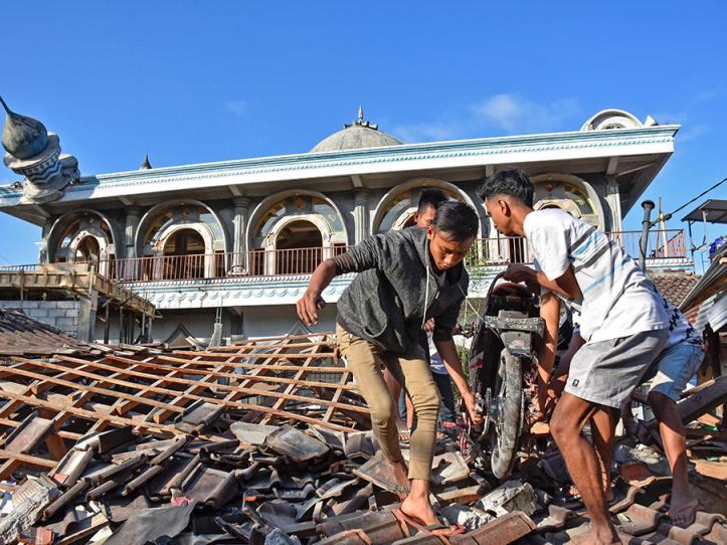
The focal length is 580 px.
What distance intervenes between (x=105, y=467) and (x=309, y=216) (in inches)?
538

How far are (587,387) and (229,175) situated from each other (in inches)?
599

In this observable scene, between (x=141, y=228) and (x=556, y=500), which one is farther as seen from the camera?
(x=141, y=228)

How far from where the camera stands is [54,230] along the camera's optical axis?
18.4 meters

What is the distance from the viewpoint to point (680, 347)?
2968mm

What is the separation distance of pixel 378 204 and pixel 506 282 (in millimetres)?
13270

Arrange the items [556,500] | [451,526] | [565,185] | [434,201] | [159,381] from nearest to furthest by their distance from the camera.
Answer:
[451,526]
[556,500]
[434,201]
[159,381]
[565,185]

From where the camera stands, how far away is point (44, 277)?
12.0 meters

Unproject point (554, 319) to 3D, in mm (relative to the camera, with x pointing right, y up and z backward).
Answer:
(926, -226, -2824)

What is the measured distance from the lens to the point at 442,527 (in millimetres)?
2546

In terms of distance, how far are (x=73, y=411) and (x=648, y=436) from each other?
13.7 ft

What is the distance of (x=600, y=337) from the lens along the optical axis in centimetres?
252

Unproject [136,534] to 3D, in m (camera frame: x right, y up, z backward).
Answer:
(-1.01, -1.16, -2.55)

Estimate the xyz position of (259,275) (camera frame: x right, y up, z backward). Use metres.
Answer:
(-2.99, -0.07, -16.64)

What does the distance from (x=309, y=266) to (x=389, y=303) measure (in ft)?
46.2

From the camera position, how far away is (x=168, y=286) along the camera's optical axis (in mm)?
16322

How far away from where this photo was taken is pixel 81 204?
59.9 ft

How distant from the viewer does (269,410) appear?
15.5 ft

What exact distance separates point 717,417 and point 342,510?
4.59 meters

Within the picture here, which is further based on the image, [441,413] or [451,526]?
[441,413]

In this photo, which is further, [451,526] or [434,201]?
[434,201]

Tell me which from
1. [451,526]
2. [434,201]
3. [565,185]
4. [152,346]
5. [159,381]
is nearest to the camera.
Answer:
[451,526]

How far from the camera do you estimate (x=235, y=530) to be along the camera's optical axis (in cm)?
255
